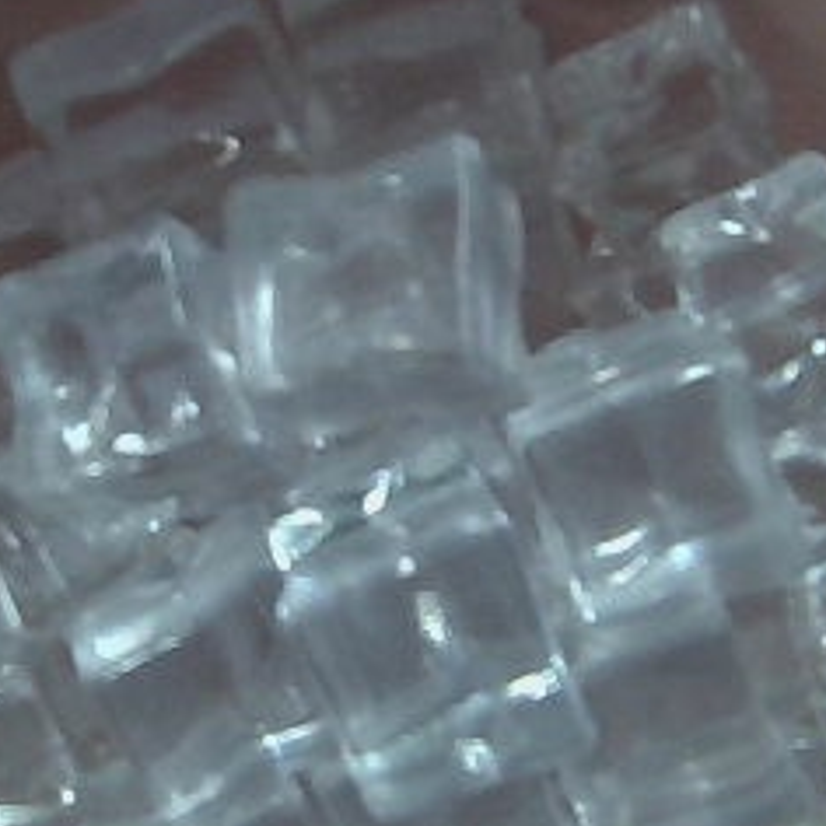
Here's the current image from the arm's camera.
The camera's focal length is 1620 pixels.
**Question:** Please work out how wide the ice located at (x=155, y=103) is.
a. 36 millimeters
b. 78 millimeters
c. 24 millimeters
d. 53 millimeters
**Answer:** c.

